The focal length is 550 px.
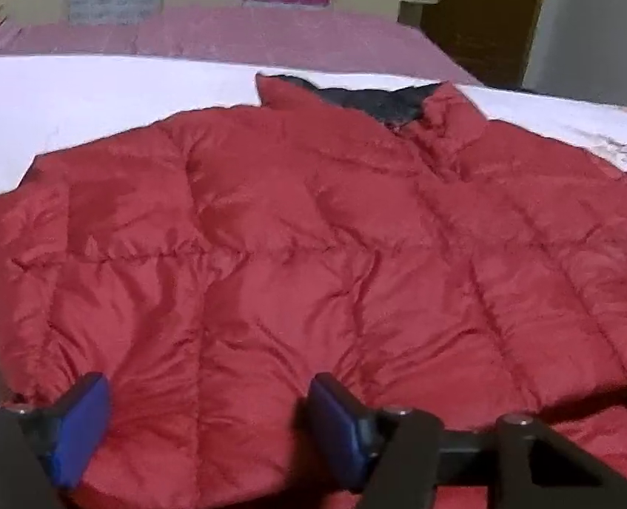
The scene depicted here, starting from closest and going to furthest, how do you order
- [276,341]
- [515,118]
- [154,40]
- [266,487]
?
[266,487]
[276,341]
[515,118]
[154,40]

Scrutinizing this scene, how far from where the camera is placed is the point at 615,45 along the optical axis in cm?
242.5

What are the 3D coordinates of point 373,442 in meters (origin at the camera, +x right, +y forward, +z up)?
(0.013, 0.105, -0.036)

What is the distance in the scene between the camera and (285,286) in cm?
18.7

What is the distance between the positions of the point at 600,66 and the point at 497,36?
0.618m

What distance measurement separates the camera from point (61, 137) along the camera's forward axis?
30.8 centimetres

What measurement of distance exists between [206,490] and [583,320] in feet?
0.482

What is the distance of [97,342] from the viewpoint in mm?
159

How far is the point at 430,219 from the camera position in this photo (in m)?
0.238

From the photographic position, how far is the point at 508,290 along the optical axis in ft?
0.625

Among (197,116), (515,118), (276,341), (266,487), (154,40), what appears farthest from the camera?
(154,40)

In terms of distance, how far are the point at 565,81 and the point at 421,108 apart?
291.1 cm

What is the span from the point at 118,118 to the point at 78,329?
0.223 metres

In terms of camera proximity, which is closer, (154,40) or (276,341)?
(276,341)

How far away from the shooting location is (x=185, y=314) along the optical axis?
0.568 ft

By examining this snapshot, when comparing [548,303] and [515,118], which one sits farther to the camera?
[515,118]

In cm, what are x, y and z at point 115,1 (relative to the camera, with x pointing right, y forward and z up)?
(-73.0, 189.3, 98.6)

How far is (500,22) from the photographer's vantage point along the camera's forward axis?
2.805 meters

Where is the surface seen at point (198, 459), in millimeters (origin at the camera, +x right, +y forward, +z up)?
(-26, 125, -49)

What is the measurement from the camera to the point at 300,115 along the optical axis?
33.7 centimetres

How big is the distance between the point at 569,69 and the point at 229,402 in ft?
10.544

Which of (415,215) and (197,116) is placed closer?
(415,215)

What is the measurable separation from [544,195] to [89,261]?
8.96 inches
